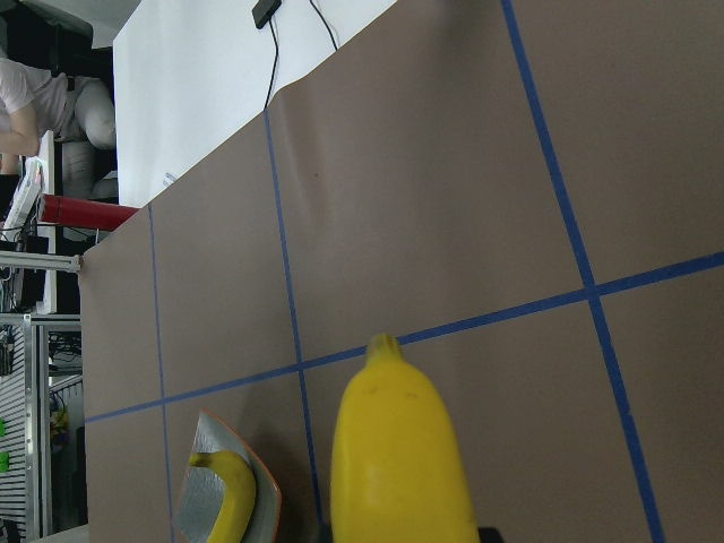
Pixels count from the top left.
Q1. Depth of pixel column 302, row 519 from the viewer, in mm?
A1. 689

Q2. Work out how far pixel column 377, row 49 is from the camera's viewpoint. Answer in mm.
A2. 652

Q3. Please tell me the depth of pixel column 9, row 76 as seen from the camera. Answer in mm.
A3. 2017

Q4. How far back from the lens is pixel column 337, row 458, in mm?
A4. 144

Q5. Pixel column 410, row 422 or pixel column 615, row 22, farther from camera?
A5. pixel column 615, row 22

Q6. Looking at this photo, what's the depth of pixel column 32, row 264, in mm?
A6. 1229

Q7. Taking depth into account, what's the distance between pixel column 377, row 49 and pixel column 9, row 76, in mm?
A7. 2005

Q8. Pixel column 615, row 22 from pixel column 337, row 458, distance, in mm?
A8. 471

